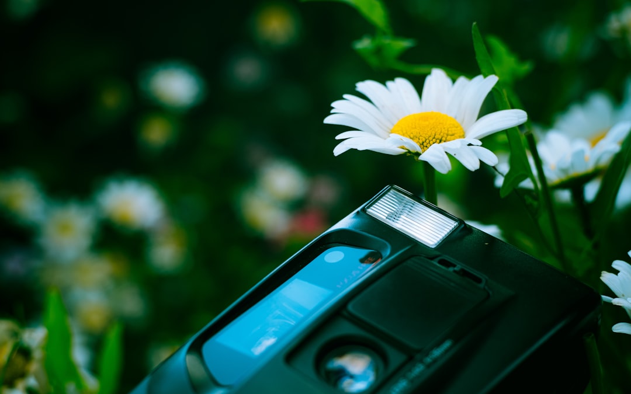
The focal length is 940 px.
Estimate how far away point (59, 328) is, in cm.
27.7
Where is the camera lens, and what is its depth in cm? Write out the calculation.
Pixel: (351, 368)
Opposite edges: (320, 369), (380, 368)
Apparent span = √((380 - 320)² + (369 - 368)²) = 60 px
Real span ≈ 1.4 cm
Depth = focal length · real span / apparent span = 940 · 1.4 / 60 = 21.9 cm
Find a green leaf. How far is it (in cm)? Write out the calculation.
Pixel: (512, 133)
Opposite edges: (475, 23), (520, 182)
Apparent span = √((520 - 475)² + (182 - 23)²) = 165 px
Real span ≈ 4.2 cm
Depth = focal length · real span / apparent span = 940 · 4.2 / 165 = 23.9 cm
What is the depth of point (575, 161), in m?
0.263
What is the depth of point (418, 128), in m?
0.241
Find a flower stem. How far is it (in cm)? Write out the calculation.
Pixel: (547, 199)
Opposite edges: (528, 131), (568, 273)
Apparent span = √((568 - 528)² + (273 - 131)²) = 148 px
Real span ≈ 3.9 cm
Depth = focal length · real span / apparent span = 940 · 3.9 / 148 = 24.8 cm
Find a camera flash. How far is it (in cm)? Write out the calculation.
Pixel: (412, 218)
Opposite edges: (373, 202), (449, 233)
Apparent span = √((449 - 373)² + (233 - 202)²) = 82 px
Real span ≈ 2.1 cm
Depth = focal length · real span / apparent span = 940 · 2.1 / 82 = 24.1 cm
